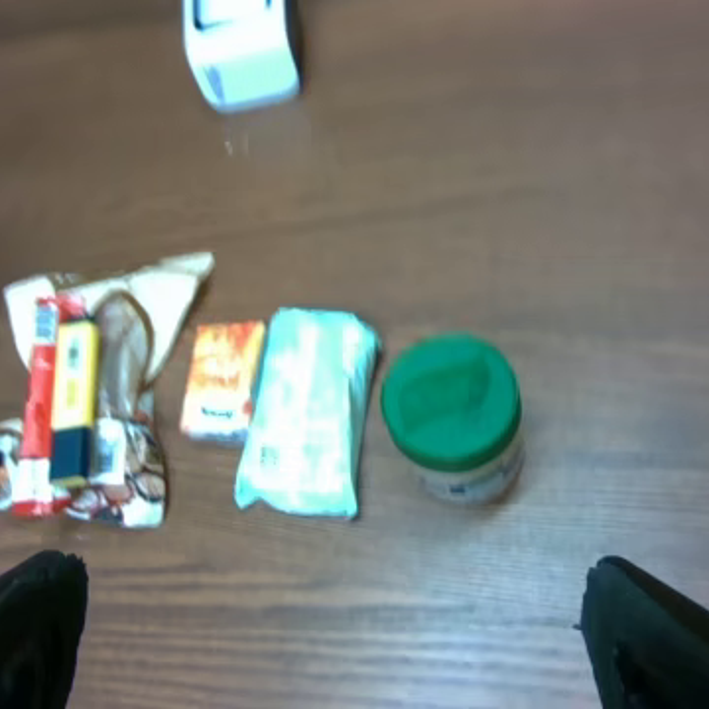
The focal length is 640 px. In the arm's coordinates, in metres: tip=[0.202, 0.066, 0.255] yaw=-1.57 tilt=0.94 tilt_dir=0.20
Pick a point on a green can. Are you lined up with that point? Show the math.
Green can: pixel (450, 386)
Going straight down, the gripper lands at: (471, 657)
Offset right in the image: about 0.005 m (measured parallel to the ground, though from here the point appears left of the landing spot)
Offset up in the image: about 0.114 m
Image right, in the arm's axes = (cos(yaw), sin(yaw)) = (cos(-1.57), sin(-1.57)) = (0.001, -1.000)
Image up, in the arm's axes = (-sin(yaw), cos(yaw)) = (1.000, 0.001)
Move = offset right * image right + offset up * image up = 0.005 * (0.001, -1.000) + 0.114 * (1.000, 0.001) = (0.114, -0.005) m
Goal = tip + move = (0.202, 0.066) + (0.114, -0.005) = (0.316, 0.061) m
Length of the move = sqrt(0.114^2 + (-0.005)^2) = 0.114 m
Lined up (within 0.02 m)? 0.114 >= 0.02, so no
